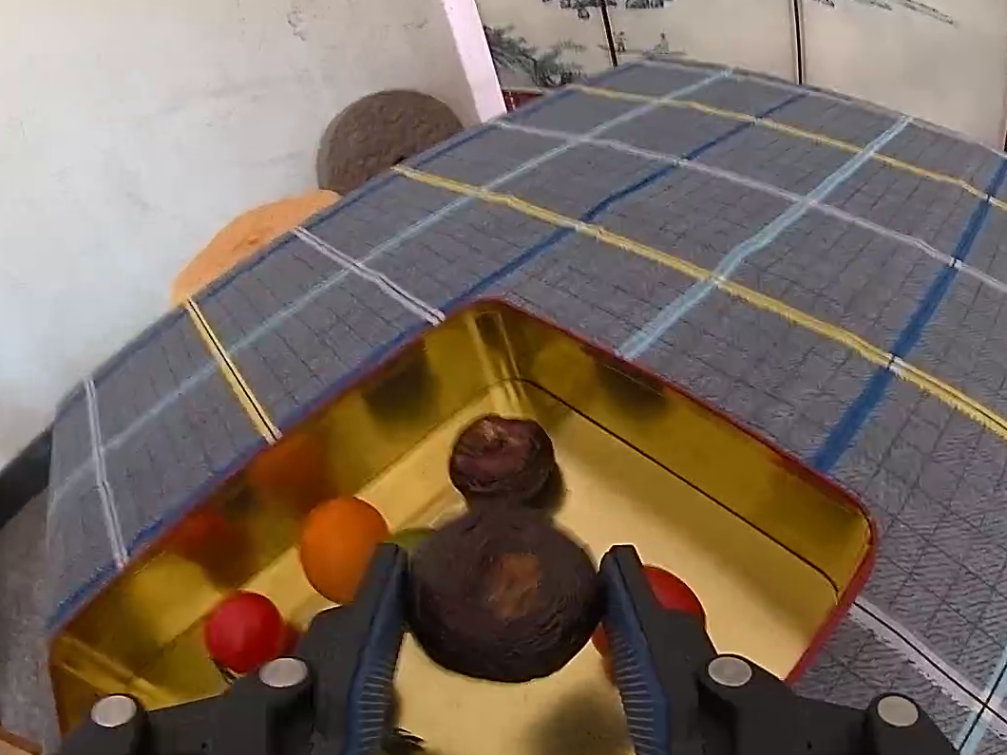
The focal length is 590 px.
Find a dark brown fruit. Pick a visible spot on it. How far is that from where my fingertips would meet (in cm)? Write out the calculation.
Where the fingertips would meet: at (506, 574), depth ≈ 12.9 cm
Dark brown fruit: at (503, 603), depth ≈ 9.8 cm
Forward = object depth − fingertip depth = 9.8 − 12.9 = -3.1 cm
Right of the fingertips ≈ -0.1 cm
Down from the fingertips ≈ -0.4 cm
Total distance = √(forward² + right² + down²) = √((-3.1)² + (-0.1)² + (-0.4)²) = 3.1 cm
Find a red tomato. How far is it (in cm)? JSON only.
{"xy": [244, 629], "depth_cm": 17.9}
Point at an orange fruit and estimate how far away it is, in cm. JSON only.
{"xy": [344, 530], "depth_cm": 19.2}
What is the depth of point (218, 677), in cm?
19.4
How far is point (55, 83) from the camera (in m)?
0.95
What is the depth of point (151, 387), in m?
0.35
